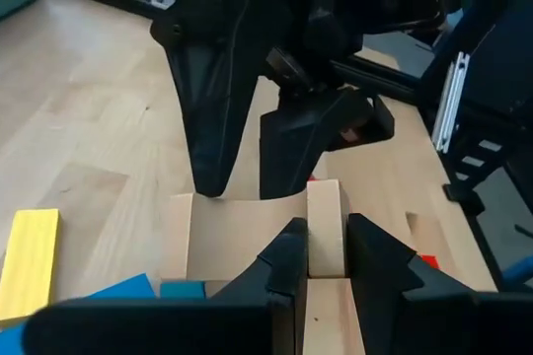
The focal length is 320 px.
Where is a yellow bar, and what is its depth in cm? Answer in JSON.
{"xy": [24, 295], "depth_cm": 17.9}
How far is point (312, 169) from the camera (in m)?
0.152
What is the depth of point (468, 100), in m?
0.610
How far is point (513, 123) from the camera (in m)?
0.600
